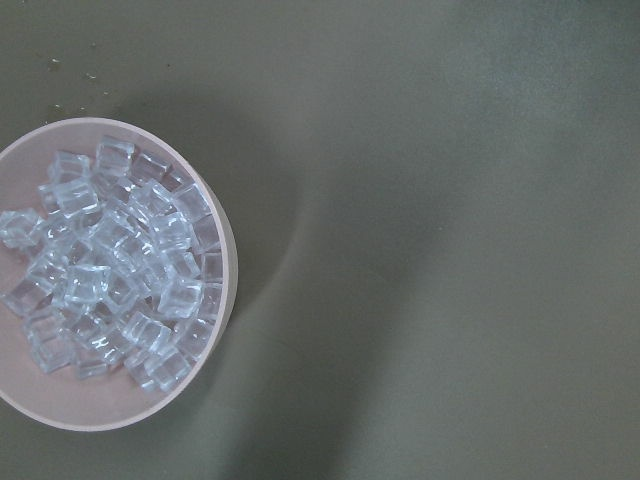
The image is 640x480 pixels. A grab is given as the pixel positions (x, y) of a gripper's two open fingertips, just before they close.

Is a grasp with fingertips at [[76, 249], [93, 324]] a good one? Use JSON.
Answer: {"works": true}

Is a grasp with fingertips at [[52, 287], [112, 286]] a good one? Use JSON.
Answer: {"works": false, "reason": "slips"}

